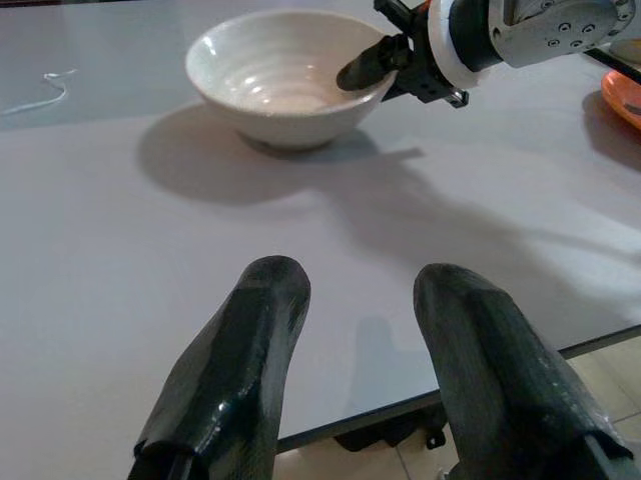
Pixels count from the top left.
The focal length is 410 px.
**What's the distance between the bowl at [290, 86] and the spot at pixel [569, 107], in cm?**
About 27 cm

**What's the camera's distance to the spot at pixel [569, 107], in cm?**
About 40 cm

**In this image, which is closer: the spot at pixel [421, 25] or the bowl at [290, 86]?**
The spot at pixel [421, 25]

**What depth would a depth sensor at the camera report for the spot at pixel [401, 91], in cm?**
About 30 cm

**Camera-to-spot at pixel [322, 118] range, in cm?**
About 28 cm

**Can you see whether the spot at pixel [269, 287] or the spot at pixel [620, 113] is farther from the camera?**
The spot at pixel [620, 113]

